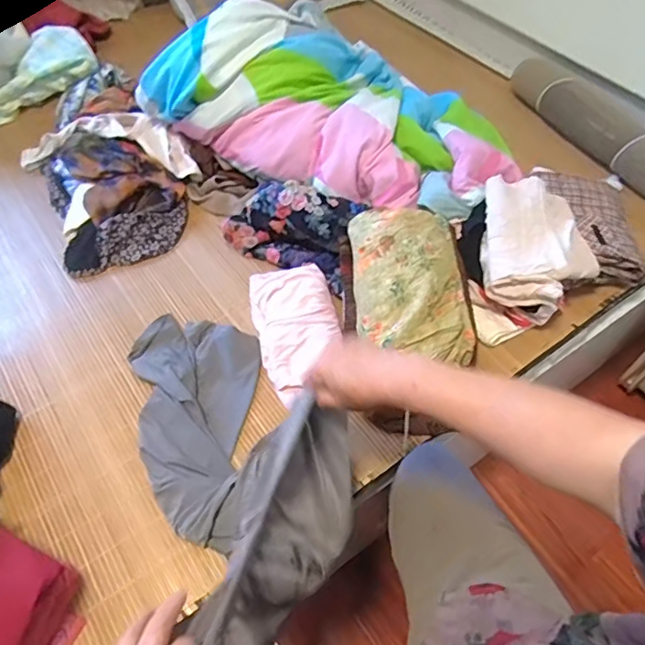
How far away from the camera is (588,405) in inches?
15.70

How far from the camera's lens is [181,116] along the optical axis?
3.122 feet

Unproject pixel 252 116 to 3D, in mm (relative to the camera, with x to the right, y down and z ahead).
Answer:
(-122, -363, 924)

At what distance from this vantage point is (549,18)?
138.7 centimetres

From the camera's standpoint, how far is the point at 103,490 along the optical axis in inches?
27.45

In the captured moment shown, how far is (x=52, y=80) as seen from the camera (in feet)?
3.946

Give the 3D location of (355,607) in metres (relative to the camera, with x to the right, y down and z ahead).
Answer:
(0.062, 0.532, 0.976)

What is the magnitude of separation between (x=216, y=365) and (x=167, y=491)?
203 mm

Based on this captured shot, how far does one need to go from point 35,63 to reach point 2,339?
0.721m

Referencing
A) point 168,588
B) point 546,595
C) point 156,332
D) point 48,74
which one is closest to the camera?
point 546,595

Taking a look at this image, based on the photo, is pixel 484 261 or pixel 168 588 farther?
pixel 484 261

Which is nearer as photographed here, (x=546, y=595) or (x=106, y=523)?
(x=546, y=595)

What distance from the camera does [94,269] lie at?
36.16 inches

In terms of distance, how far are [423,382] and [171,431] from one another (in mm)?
408

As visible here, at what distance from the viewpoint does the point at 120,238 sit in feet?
3.104

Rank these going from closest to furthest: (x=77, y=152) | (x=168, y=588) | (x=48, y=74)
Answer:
(x=168, y=588)
(x=77, y=152)
(x=48, y=74)

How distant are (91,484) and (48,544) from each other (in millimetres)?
84

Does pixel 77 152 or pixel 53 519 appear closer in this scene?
pixel 53 519

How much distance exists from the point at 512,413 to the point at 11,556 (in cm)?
53.8

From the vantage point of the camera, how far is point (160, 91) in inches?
36.89

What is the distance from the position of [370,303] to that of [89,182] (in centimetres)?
60.7

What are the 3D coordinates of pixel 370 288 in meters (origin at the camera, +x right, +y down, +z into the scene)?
(0.072, -0.050, 0.773)

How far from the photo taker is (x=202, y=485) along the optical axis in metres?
0.692
